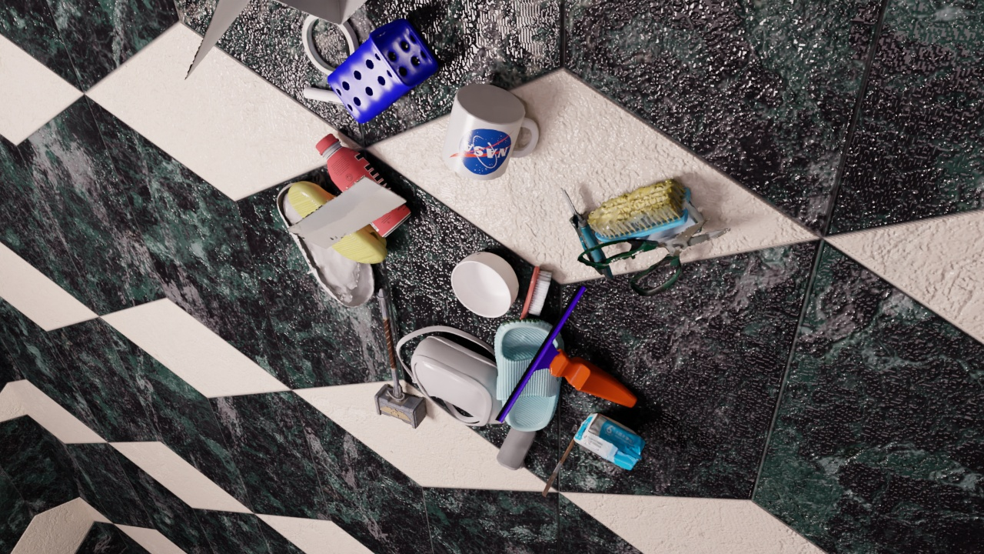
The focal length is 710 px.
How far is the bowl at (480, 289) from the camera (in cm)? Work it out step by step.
Edge pixels: (451, 284), (518, 284)
Physical size parallel to the image plane ~ 10.6 cm
Size in pixels = 518 - 451 = 67 px
Distance from the camera = focal length * physical size / size in pixels = 710 * 10.6 / 67 = 112.3 cm
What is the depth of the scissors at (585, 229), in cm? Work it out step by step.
Edge pixels: (562, 189), (611, 278)
Physical size parallel to the image plane ~ 14.1 cm
Size in pixels = sqrt((611 - 562)**2 + (278 - 189)**2) = 102 px
Distance from the camera = focal length * physical size / size in pixels = 710 * 14.1 / 102 = 98.1 cm
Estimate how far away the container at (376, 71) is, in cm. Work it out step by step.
Edge pixels: (339, 99), (422, 37)
Physical size parallel to the image plane ~ 14.0 cm
Size in pixels = sqrt((422 - 339)**2 + (99 - 37)**2) = 104 px
Distance from the camera = focal length * physical size / size in pixels = 710 * 14.0 / 104 = 95.6 cm
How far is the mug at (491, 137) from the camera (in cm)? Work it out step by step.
Edge pixels: (445, 137), (539, 136)
Physical size parallel to the image plane ~ 12.4 cm
Size in pixels = sqrt((539 - 445)**2 + (137 - 136)**2) = 94 px
Distance from the camera = focal length * physical size / size in pixels = 710 * 12.4 / 94 = 93.7 cm
